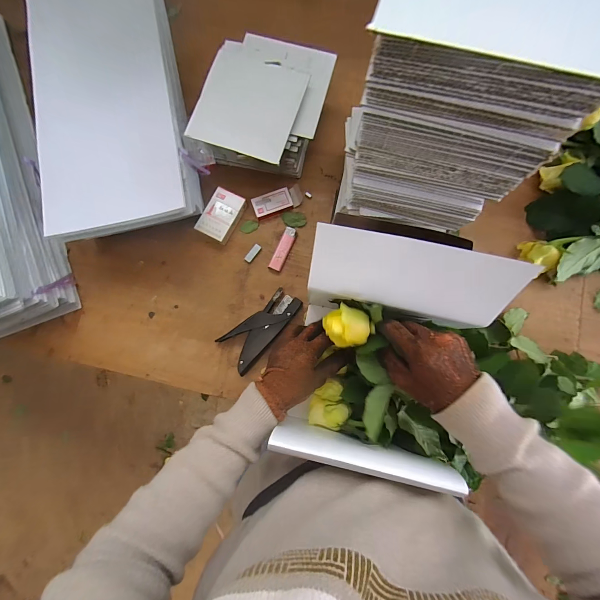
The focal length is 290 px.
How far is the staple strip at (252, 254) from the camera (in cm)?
51.5
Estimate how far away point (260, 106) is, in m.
0.46
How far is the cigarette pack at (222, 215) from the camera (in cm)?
51.3
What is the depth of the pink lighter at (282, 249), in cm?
51.2
